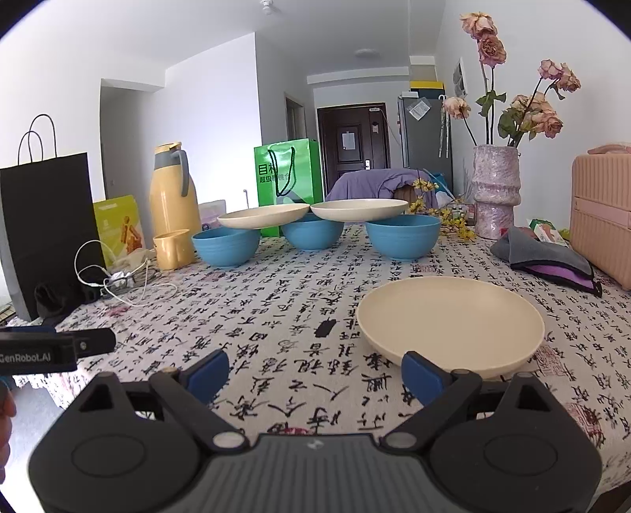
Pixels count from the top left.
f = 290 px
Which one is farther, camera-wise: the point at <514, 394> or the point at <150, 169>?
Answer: The point at <150, 169>.
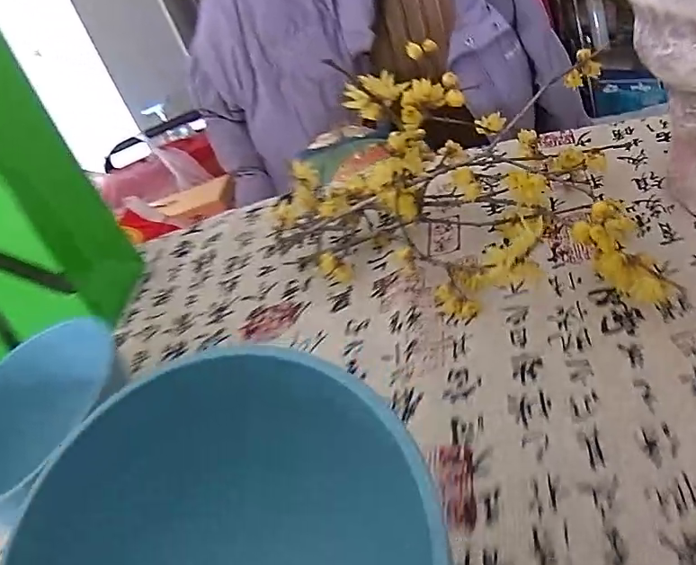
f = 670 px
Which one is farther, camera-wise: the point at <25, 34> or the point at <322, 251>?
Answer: The point at <25, 34>.
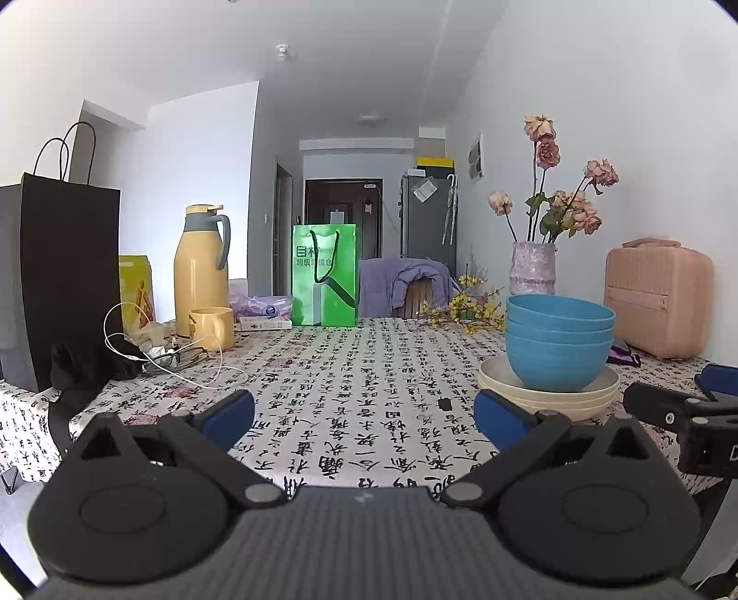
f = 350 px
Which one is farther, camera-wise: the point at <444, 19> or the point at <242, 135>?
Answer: The point at <242, 135>.
